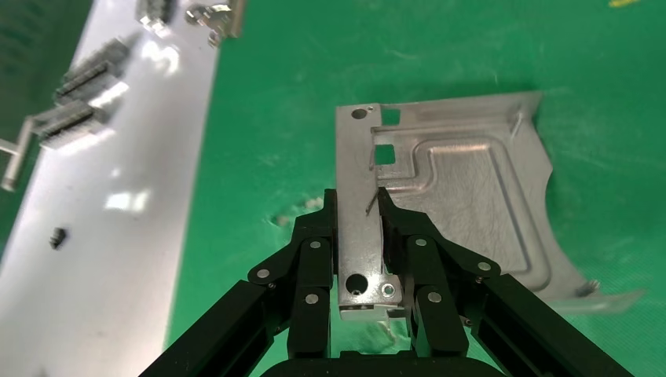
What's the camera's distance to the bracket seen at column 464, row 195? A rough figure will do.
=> about 19 centimetres
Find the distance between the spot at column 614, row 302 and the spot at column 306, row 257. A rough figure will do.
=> about 15 centimetres
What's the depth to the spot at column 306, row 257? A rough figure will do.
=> about 12 centimetres
